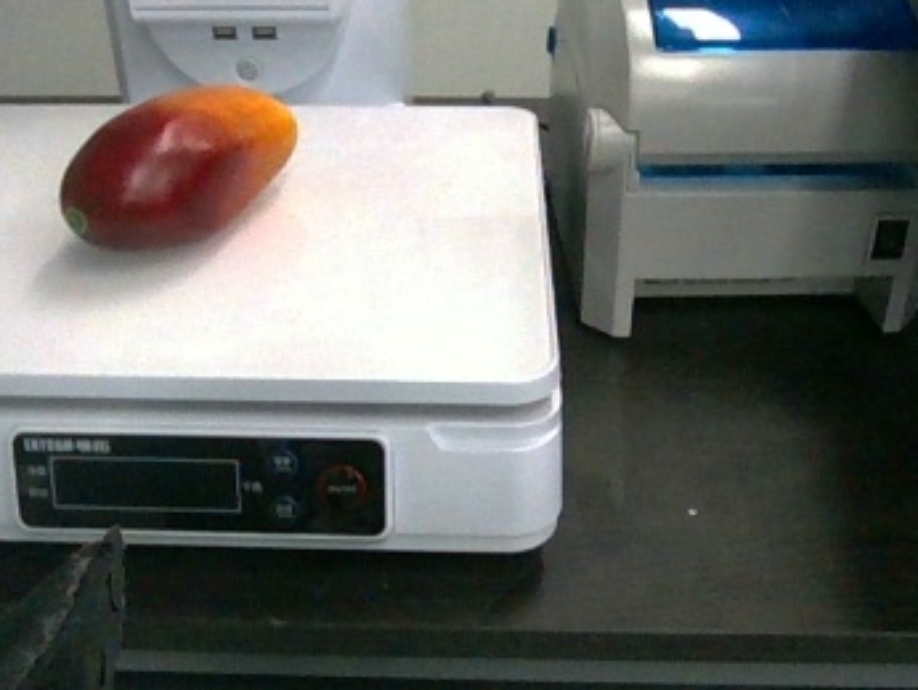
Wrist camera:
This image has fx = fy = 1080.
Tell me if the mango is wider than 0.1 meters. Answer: No.
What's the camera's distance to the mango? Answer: ~0.420 meters.
